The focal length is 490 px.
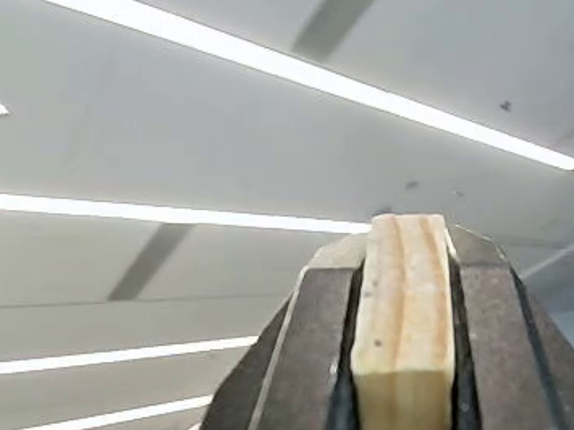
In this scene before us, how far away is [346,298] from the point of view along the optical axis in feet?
0.239

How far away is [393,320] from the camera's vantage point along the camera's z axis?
6.7 cm

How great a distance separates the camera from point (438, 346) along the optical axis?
6.1cm

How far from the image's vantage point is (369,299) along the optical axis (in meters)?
0.072

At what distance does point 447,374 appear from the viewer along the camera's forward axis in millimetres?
59
